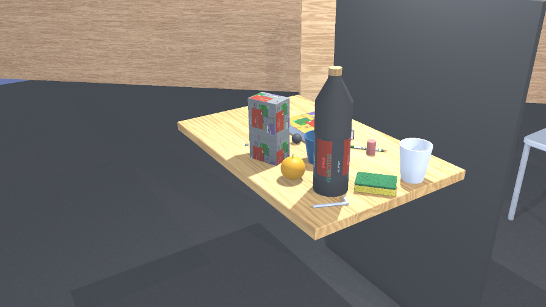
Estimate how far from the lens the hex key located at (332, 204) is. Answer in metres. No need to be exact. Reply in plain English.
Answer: The distance between the lens and the hex key located at (332, 204) is 1.1 m.
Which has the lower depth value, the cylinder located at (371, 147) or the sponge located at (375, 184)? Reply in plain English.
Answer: Looking at the cylinder located at (371, 147) and the sponge located at (375, 184), the camera sits closer to the sponge.
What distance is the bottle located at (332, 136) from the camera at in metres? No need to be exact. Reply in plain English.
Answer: Looking through the camera, the bottle located at (332, 136) is about 1.1 m away.
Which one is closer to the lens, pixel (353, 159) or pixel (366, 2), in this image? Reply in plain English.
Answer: Looking at pixel (353, 159) and pixel (366, 2), the camera sits closer to pixel (353, 159).
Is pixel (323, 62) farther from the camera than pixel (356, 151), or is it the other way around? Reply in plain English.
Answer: Of pixel (323, 62) and pixel (356, 151), the more distant from the viewpoint is pixel (323, 62).
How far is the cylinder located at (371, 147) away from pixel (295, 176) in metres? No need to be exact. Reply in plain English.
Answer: The direct distance between the cylinder located at (371, 147) and pixel (295, 176) works out to 0.3 m.
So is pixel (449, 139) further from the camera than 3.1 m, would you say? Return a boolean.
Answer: false
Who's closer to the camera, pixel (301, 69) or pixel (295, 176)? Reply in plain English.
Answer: Between pixel (295, 176) and pixel (301, 69), the nearer to the camera turns out to be pixel (295, 176).
